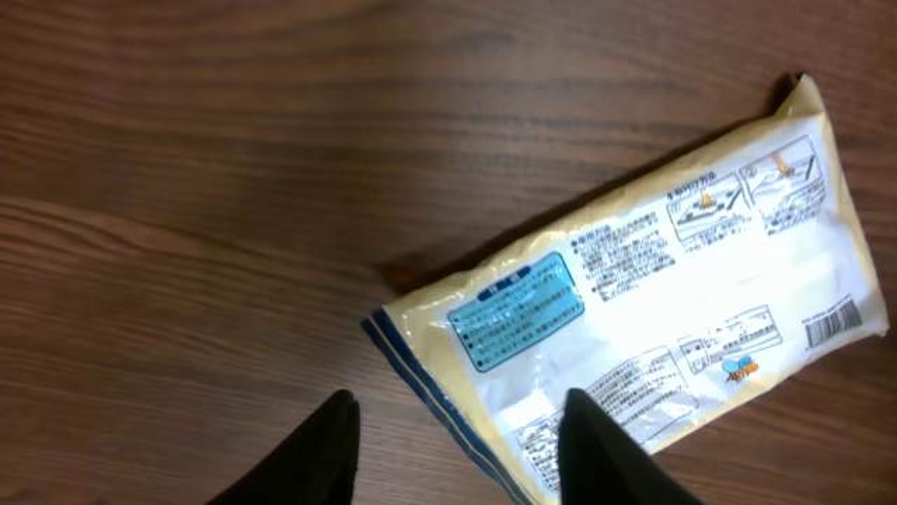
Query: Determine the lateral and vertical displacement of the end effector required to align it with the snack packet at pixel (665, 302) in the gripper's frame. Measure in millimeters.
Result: 100 mm to the right and 40 mm down
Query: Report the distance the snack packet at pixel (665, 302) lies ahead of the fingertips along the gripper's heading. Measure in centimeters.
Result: About 10.8 cm
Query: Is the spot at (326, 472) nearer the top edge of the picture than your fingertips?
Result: No
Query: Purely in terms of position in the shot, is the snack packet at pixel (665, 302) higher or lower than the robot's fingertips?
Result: Higher
